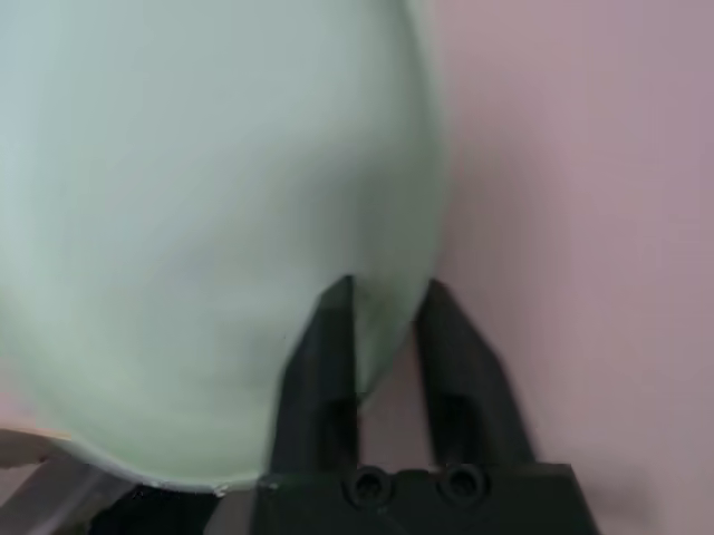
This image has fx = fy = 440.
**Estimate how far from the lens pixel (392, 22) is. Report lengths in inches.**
5.5 inches

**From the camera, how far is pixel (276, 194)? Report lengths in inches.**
6.2 inches

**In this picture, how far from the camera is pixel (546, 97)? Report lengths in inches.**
5.1 inches

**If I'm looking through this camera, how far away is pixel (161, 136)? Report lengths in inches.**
6.8 inches

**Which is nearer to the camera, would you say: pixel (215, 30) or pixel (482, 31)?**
pixel (482, 31)

